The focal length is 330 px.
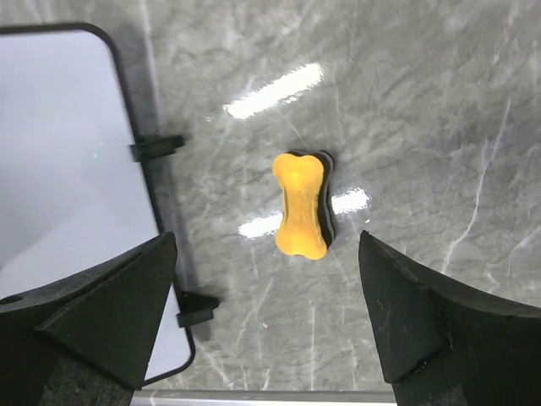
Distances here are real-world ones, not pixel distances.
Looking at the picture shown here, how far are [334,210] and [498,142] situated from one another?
0.104m

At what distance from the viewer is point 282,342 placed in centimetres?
29.2

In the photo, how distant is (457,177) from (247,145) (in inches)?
5.46

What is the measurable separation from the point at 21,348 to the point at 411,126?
19.8 centimetres

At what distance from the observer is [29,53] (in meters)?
0.216

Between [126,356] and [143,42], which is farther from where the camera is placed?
[143,42]

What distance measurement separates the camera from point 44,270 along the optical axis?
0.822 ft

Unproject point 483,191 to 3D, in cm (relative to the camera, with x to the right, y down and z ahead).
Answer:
(12.1, -0.6, 19.3)

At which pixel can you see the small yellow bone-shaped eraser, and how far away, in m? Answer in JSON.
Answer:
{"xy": [303, 205], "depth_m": 0.217}

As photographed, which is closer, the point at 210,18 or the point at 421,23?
the point at 421,23

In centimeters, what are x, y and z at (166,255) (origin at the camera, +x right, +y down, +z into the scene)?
(-4.6, 2.3, 13.8)

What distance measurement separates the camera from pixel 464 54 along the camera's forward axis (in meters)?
0.174

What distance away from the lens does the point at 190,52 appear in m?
0.233

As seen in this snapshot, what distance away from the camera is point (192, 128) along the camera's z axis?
0.831 ft

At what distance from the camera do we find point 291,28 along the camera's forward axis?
202 mm

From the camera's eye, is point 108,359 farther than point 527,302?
No

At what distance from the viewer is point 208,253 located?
29.0 cm

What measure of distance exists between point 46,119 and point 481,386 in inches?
10.79
